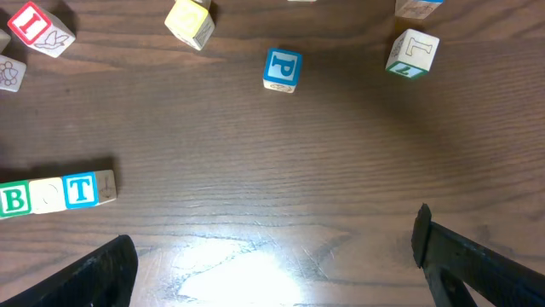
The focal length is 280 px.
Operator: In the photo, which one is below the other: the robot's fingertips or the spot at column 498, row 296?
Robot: the spot at column 498, row 296
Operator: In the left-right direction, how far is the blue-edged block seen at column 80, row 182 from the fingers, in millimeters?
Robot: 170 mm left
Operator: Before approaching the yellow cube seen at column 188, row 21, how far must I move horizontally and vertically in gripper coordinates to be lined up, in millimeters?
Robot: 74 mm left, 75 mm up
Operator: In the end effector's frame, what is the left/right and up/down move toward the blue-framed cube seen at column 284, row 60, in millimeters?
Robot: 12 mm right, 43 mm up
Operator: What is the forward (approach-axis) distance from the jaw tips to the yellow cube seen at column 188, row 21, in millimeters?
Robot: 198 mm
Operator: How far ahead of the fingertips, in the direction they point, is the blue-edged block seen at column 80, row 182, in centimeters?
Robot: 14 cm
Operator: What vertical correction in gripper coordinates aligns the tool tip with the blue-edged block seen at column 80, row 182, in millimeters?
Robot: 55 mm down
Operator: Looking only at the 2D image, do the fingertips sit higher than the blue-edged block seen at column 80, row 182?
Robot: no
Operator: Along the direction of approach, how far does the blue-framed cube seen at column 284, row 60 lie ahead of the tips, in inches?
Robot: 7 in
